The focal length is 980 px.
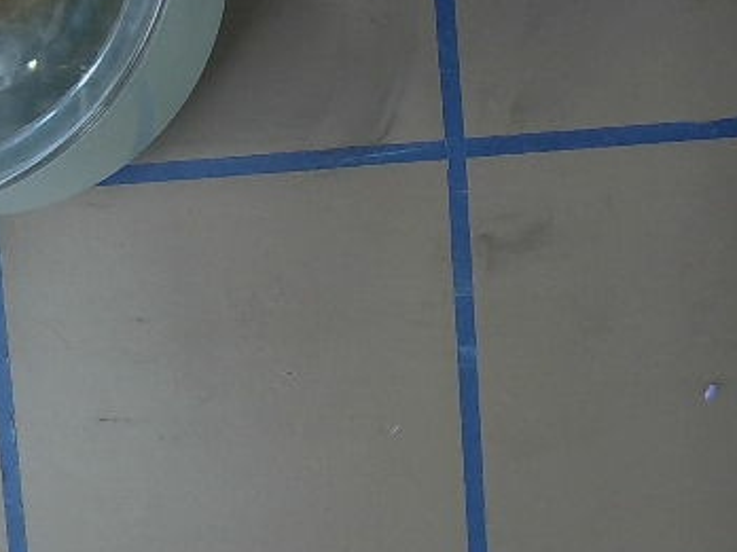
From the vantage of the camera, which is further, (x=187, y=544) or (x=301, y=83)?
(x=187, y=544)

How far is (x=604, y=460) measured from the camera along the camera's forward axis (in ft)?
1.69

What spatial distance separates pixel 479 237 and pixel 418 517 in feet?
0.49

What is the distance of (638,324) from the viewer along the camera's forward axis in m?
0.51

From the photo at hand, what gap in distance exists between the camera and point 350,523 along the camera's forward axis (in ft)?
1.70

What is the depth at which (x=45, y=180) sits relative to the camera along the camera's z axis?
0.38m

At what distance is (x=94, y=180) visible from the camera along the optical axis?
420mm

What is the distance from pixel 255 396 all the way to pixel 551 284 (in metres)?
0.16

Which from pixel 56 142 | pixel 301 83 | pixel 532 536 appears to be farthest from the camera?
pixel 532 536

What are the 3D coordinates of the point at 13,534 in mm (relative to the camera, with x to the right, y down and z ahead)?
(-190, 138, 520)

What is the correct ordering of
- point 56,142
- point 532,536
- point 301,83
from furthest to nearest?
point 532,536 > point 301,83 > point 56,142

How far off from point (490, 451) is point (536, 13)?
8.80 inches

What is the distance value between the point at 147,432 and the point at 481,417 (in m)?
0.17

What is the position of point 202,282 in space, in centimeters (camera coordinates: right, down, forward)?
(-8.6, 0.3, 50.2)

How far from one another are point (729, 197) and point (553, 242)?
89mm

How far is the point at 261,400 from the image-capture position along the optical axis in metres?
0.51

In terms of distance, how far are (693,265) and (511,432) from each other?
12.5 cm

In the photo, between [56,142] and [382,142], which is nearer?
[56,142]

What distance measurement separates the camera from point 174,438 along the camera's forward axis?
20.19 inches

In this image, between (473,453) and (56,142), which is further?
(473,453)

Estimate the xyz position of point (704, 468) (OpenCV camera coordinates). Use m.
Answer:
(0.171, 0.098, 0.516)

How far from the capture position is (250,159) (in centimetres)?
49.3

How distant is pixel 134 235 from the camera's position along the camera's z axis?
1.635 feet
